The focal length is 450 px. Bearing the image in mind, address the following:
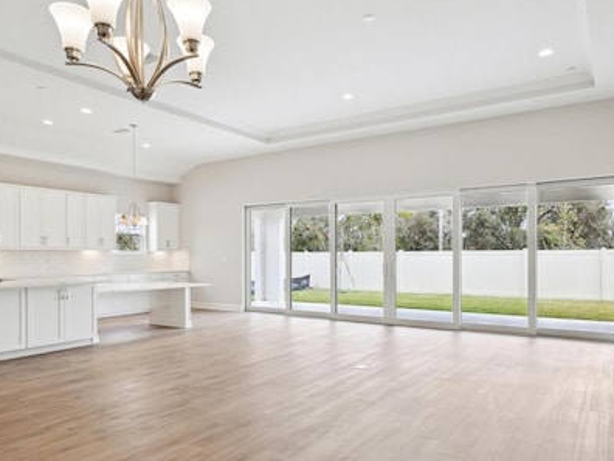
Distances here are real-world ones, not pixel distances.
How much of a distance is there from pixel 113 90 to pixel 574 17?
538cm

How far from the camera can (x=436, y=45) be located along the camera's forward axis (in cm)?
494

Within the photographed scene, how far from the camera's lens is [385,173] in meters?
8.09

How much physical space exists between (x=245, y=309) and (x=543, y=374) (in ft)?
21.3

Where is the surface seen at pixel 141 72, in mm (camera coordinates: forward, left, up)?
(3408, 1201, 1142)

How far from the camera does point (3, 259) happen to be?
26.5 feet

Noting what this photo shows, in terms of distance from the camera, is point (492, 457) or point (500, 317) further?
point (500, 317)

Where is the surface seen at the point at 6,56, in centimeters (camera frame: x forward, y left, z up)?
(503, 321, 184)

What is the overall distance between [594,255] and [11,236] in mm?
9272

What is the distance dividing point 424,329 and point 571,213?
9.04 feet

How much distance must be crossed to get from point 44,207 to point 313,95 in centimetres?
544

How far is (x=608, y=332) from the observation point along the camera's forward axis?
615 cm

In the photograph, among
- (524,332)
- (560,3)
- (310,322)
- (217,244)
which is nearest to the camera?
(560,3)

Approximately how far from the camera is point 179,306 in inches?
304

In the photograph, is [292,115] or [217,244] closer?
[292,115]

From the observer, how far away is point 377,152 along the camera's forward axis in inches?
322

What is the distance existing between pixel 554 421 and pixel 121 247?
8.99 m

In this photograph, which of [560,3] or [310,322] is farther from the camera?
[310,322]

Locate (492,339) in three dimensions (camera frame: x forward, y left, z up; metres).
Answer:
(6.34, -2.64, -1.56)

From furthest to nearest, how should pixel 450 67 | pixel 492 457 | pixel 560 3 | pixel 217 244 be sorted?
pixel 217 244, pixel 450 67, pixel 560 3, pixel 492 457

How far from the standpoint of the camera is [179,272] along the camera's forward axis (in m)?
10.8

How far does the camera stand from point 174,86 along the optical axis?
6.11 metres

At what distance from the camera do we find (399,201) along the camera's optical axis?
8016mm
